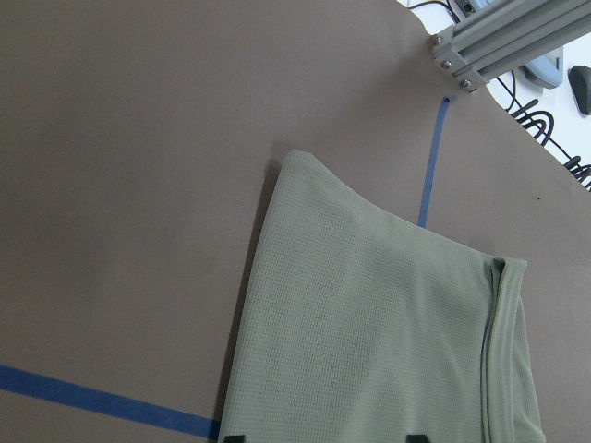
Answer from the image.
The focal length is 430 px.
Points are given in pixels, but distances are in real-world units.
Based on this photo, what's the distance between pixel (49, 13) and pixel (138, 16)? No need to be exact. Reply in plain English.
I get 2 inches.
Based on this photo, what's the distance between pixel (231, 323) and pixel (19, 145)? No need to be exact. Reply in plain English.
I get 6 inches.
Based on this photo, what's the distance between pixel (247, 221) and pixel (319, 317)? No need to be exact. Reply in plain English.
I get 3 inches.
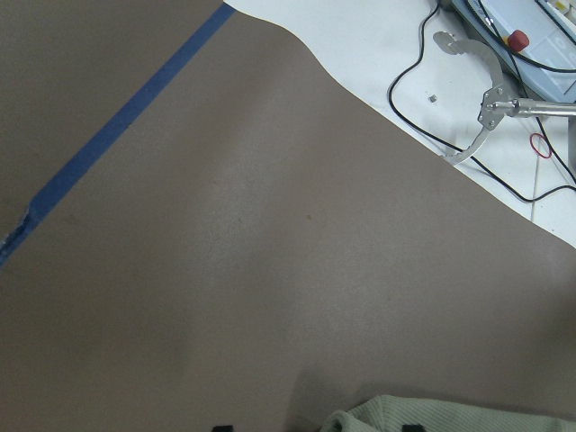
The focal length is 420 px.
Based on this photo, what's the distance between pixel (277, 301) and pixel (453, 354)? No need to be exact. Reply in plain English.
I get 5 inches.
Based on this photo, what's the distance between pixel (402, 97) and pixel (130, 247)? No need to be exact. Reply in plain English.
I get 16 inches.
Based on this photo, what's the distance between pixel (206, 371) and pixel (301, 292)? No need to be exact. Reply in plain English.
I get 3 inches.
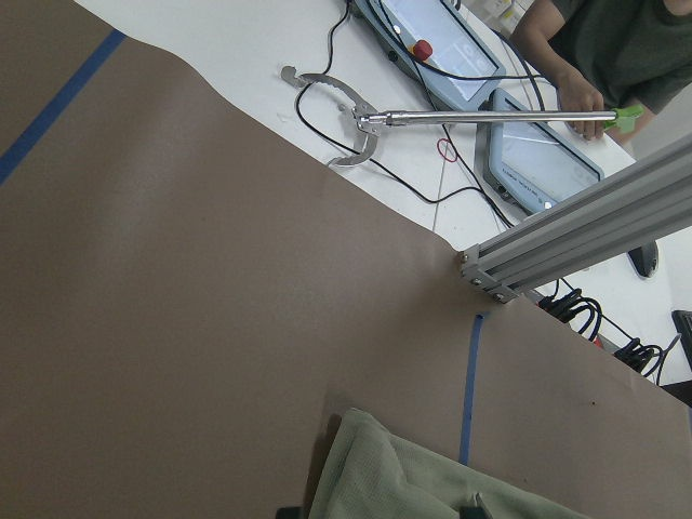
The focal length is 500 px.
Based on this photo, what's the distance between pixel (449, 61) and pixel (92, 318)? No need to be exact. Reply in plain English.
I get 28 inches.
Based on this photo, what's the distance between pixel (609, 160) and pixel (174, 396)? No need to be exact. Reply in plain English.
I get 44 inches.
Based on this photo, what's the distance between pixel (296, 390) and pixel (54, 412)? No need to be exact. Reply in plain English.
I get 6 inches.
